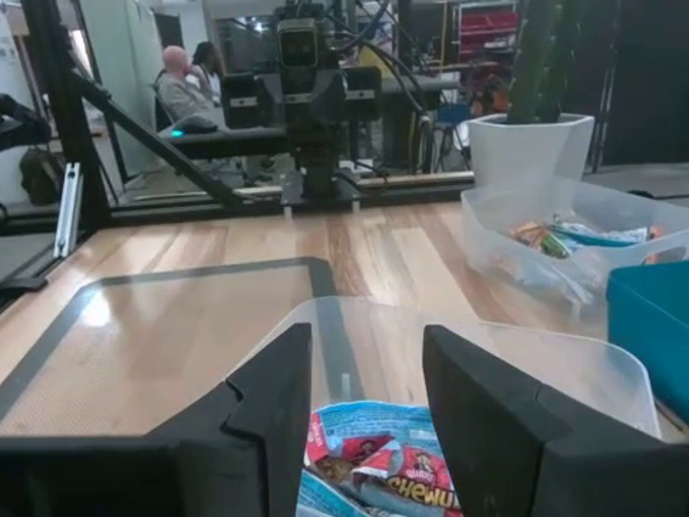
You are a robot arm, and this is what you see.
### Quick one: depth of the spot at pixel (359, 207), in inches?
29.5 inches.

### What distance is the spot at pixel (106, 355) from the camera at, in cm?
41.0 centimeters.

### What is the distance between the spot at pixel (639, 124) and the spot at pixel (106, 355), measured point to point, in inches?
147.8 inches.

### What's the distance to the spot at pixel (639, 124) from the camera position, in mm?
3256 millimeters.

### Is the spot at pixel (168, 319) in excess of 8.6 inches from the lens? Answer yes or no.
Yes.

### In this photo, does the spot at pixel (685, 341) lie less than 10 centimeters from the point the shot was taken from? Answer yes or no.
No.

